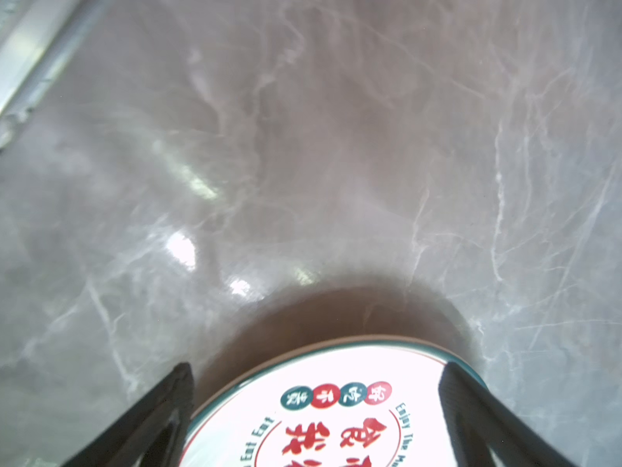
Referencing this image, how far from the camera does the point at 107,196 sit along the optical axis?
0.105m

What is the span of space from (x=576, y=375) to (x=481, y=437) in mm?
201

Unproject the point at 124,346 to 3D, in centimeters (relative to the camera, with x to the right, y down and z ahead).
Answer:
(-8.9, 5.0, 12.9)

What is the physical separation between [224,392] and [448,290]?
0.422 ft

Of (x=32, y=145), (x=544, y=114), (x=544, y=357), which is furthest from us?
(x=544, y=357)

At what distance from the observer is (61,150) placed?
9.7cm

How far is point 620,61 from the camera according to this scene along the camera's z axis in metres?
0.118

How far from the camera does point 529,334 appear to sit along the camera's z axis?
17.1cm

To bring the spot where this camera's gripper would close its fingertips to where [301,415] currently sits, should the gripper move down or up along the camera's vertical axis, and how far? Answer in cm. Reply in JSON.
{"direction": "down", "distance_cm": 4.8}

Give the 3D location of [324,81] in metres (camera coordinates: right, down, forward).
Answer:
(0.005, -0.056, 0.102)

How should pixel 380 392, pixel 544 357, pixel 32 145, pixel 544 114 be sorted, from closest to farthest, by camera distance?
1. pixel 32 145
2. pixel 544 114
3. pixel 380 392
4. pixel 544 357

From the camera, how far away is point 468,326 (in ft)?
0.523

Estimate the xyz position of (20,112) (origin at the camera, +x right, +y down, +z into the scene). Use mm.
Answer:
(-96, -38, 89)

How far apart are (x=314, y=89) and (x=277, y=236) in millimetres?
60

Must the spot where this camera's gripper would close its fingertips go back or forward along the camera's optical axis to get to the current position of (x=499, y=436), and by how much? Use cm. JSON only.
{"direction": "back", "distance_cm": 2.9}

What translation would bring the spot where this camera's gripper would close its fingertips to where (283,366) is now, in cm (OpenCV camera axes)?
(-1.5, 1.1, 3.4)

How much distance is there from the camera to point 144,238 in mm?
113

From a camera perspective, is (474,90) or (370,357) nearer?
(474,90)

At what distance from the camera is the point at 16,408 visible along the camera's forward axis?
0.430 ft

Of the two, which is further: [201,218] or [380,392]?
[380,392]

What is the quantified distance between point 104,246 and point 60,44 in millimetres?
67

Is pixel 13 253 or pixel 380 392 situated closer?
pixel 13 253

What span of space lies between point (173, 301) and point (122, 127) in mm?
71

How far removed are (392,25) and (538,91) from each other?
7.7cm

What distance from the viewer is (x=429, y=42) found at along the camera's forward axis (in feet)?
0.338

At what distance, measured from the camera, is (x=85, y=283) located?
0.116m

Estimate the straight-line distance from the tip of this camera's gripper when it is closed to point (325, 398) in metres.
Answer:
0.067
